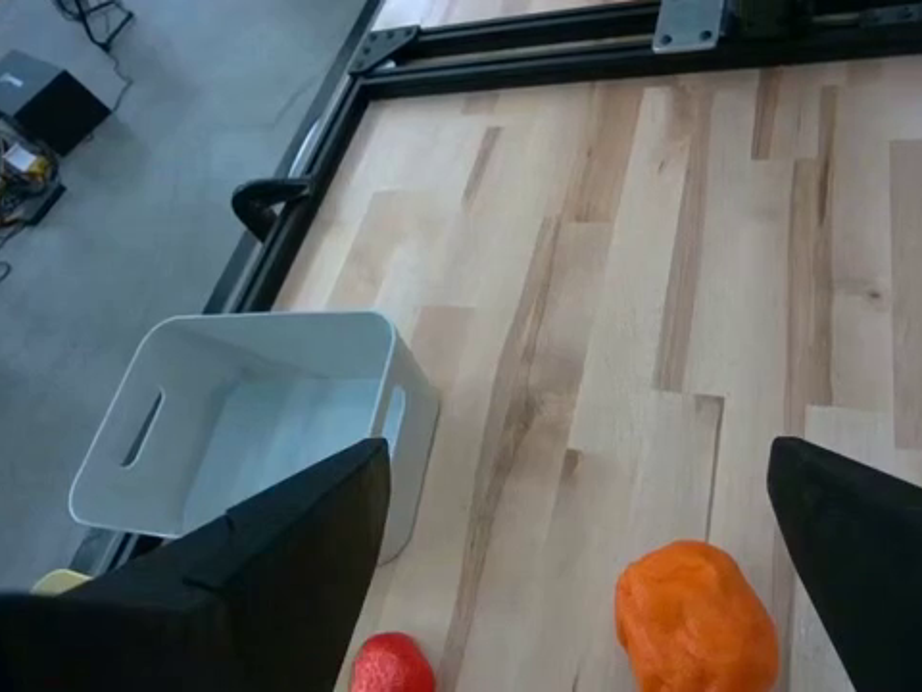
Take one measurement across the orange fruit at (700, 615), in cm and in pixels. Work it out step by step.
True size ≈ 6.4 cm
Edge pixels: (615, 615), (769, 615)
Apparent size = 769 - 615 = 154 px
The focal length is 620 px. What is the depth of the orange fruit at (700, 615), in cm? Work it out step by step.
Depth = focal length × true size / apparent size = 620 × 6.4 / 154 = 25.8 cm
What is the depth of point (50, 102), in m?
2.48
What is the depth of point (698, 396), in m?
0.37
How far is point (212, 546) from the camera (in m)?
0.07
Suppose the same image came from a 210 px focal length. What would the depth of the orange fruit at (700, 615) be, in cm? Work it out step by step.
Depth = focal length × true size / apparent size = 210 × 6.4 / 154 = 8.7 cm
